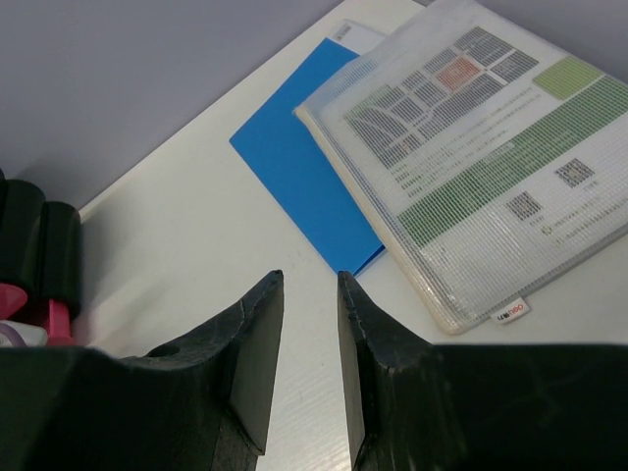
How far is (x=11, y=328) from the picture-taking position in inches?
13.58

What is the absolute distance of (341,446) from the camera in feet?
0.95

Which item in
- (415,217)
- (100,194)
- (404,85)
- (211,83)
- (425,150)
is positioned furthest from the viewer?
(100,194)

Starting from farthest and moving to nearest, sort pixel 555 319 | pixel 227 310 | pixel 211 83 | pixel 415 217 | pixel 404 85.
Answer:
pixel 211 83 → pixel 404 85 → pixel 415 217 → pixel 555 319 → pixel 227 310

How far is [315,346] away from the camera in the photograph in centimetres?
33.8

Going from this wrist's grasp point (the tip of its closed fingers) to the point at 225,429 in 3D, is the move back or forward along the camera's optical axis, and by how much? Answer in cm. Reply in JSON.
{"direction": "back", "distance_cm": 8.1}

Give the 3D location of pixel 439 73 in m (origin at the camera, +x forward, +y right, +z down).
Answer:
(0.399, 0.122, -0.167)

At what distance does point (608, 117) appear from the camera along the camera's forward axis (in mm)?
303

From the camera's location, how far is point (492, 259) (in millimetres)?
297

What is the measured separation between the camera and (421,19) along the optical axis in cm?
44.0

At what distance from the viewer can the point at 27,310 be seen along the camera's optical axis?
1.567 ft

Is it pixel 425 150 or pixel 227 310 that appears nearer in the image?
pixel 227 310

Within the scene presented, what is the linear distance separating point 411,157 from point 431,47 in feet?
0.47

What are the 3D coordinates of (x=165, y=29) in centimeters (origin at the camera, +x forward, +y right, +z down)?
(53.1, -21.8, -28.4)

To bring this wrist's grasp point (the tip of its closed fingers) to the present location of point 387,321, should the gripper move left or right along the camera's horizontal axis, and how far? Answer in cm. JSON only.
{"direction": "right", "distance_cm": 2.2}

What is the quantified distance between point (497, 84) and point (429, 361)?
394 millimetres

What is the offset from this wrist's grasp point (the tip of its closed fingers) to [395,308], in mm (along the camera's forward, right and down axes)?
(173, 67, 44)

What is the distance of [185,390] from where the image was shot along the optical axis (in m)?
0.05

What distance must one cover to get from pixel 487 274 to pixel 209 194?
0.36m

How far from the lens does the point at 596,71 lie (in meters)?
0.33

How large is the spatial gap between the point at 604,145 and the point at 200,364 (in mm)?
345

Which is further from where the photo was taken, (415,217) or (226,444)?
(415,217)

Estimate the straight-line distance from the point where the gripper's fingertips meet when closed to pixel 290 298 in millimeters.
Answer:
230

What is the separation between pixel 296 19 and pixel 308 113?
240mm

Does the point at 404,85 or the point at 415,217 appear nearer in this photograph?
the point at 415,217

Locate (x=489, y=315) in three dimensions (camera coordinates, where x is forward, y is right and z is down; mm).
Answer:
(284, 124, 61)

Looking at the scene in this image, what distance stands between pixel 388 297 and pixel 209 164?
0.34m
